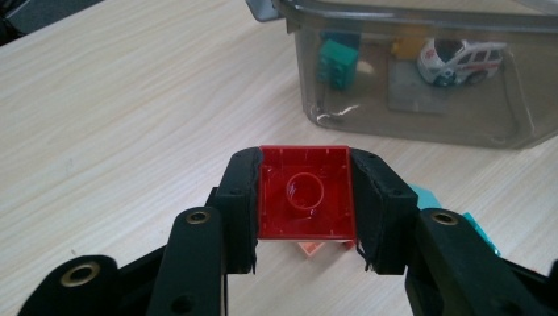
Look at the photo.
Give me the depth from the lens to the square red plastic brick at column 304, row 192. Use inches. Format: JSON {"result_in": 4.2}
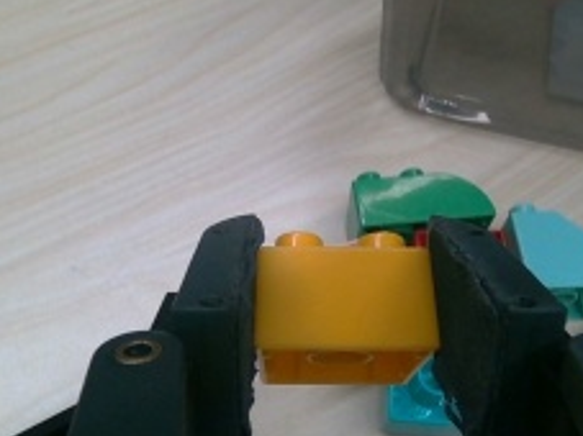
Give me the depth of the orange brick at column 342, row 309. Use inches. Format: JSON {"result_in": 3.7}
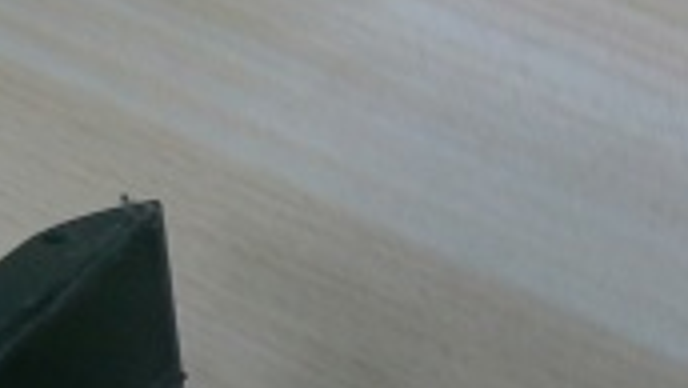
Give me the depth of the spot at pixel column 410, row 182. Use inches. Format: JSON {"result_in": 4.9}
